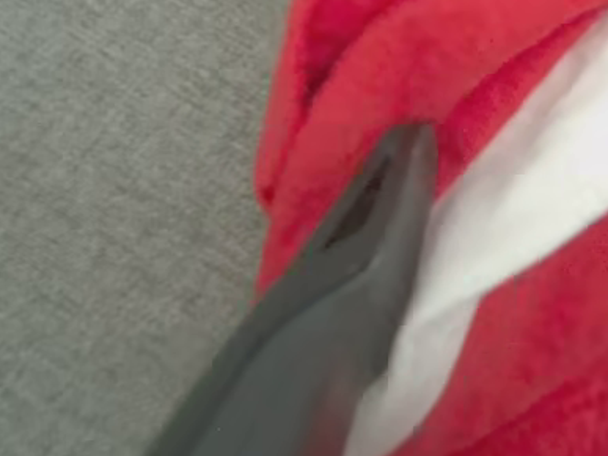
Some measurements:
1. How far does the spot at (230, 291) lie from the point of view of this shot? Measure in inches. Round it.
5 in
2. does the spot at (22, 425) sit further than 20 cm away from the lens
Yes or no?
No
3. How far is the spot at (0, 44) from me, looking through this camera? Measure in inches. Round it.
5 in
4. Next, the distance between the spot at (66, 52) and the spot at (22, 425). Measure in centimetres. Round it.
5 cm
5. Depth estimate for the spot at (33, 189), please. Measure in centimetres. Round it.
12 cm
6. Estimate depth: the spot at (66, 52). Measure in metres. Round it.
0.13 m
